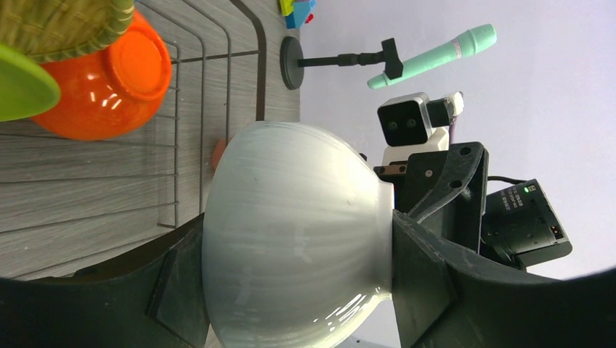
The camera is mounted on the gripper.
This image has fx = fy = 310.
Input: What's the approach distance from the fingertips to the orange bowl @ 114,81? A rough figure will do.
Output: ~0.09 metres
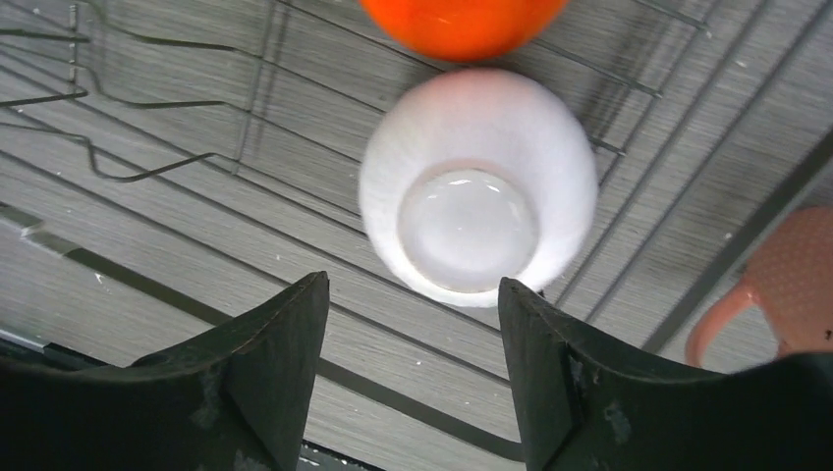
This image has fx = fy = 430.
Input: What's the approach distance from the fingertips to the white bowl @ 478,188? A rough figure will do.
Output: ~0.03 metres
